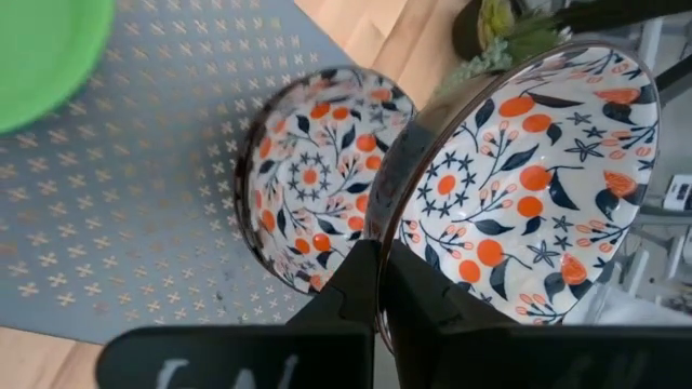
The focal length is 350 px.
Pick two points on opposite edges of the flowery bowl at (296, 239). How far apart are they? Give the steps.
Real span ≈ 10.0 cm
Edges: (268, 269), (355, 68)
Span in the image = √((355 − 268)² + (269 − 68)²) = 219 px
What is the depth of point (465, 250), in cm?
15.6
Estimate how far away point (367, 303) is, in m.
0.07
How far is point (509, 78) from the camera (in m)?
0.09
